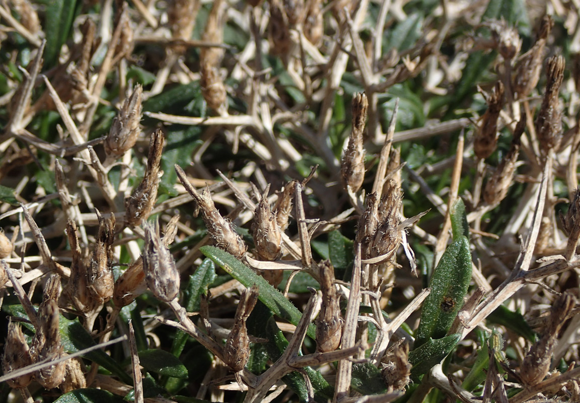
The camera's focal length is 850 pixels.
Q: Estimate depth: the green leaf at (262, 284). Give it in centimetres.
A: 10.8 centimetres
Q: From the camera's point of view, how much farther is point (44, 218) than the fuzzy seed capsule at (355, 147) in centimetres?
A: 2.2 centimetres
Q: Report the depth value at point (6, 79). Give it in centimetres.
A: 14.9 centimetres
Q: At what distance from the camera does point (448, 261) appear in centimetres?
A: 11.1 centimetres
